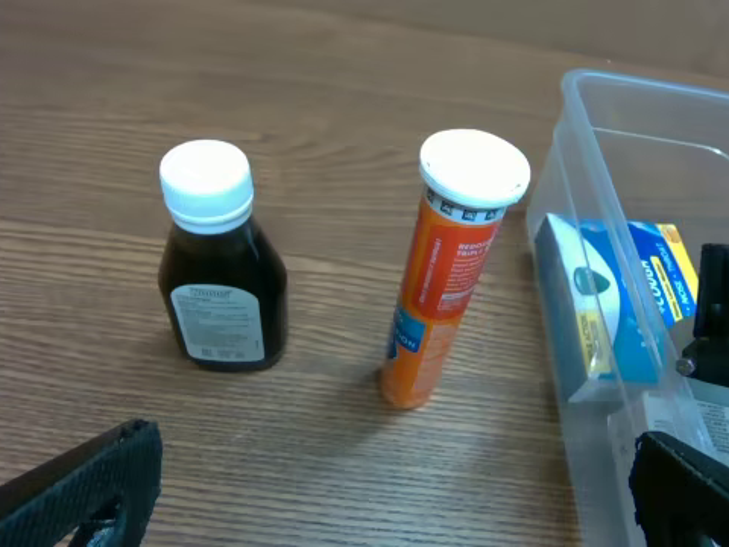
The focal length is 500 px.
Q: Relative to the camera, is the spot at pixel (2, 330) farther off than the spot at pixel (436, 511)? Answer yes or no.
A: Yes
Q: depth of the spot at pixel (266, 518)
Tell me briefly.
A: 0.200 m from the camera.
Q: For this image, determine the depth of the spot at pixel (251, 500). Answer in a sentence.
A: Its depth is about 0.204 m.
